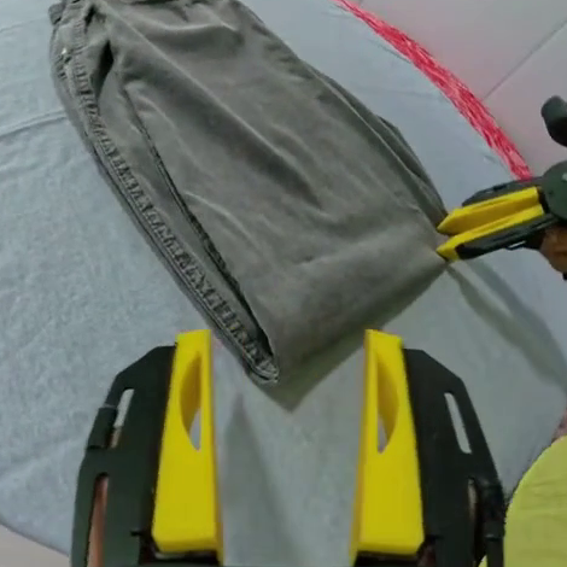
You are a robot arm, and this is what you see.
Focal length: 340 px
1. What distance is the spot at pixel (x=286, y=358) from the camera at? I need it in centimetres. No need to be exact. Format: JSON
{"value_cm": 28}
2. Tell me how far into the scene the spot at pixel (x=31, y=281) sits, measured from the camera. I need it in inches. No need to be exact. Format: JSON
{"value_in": 10}
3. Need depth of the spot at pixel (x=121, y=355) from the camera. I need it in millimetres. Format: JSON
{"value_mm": 261}
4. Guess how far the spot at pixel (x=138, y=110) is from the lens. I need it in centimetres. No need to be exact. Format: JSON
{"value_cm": 36}
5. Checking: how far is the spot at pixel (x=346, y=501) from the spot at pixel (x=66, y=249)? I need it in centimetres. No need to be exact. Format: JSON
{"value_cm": 36}
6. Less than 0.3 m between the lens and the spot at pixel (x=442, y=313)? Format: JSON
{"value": false}
